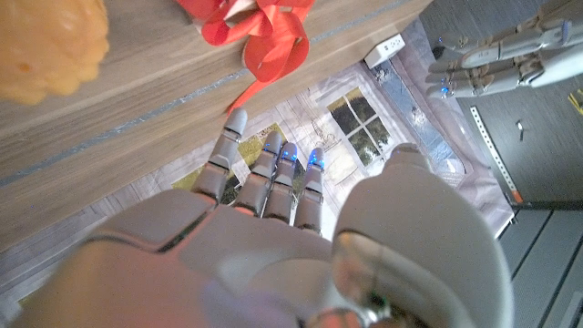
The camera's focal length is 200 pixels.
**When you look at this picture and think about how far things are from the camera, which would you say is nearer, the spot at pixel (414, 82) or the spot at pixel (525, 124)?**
the spot at pixel (414, 82)

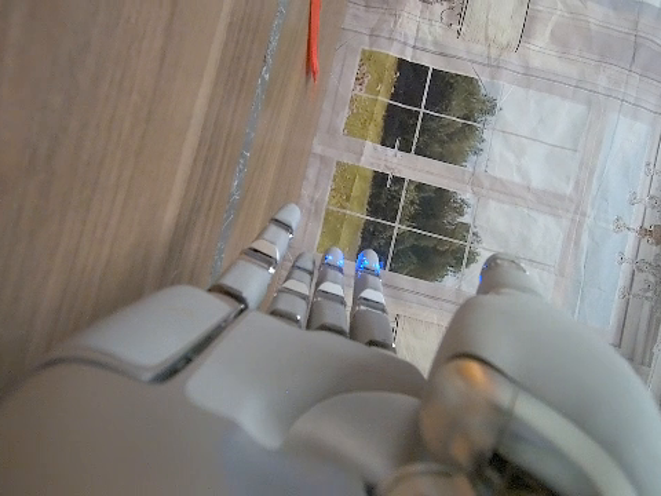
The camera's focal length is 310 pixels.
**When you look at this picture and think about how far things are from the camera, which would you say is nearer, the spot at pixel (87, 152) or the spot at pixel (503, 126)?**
the spot at pixel (87, 152)

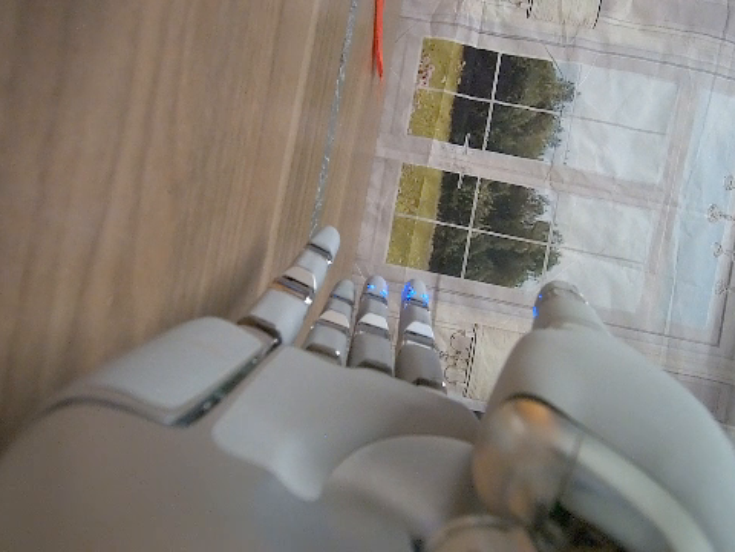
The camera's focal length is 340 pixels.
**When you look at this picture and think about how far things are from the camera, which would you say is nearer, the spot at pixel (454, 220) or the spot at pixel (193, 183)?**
the spot at pixel (193, 183)

